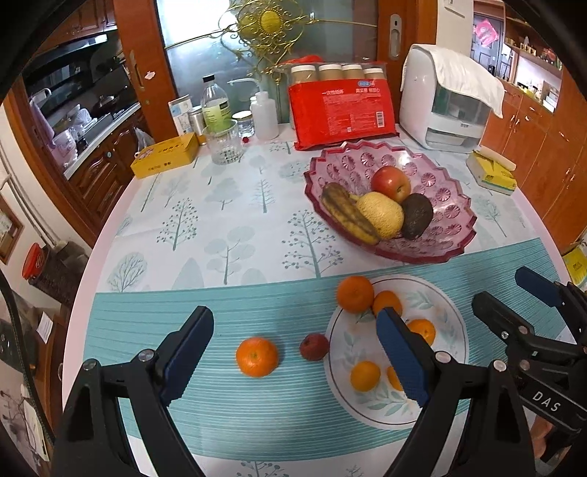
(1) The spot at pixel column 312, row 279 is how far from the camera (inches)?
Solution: That's 11.7 inches.
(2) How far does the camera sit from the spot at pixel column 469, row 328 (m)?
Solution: About 0.229 meters.
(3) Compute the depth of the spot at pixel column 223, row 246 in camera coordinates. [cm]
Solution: It's 33.8 centimeters away.
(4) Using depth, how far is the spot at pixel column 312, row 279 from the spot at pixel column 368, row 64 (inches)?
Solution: 21.4 inches
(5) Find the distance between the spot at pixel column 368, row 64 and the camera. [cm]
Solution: Estimated at 40.3 centimeters.
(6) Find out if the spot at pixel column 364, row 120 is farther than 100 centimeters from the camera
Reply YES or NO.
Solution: NO.
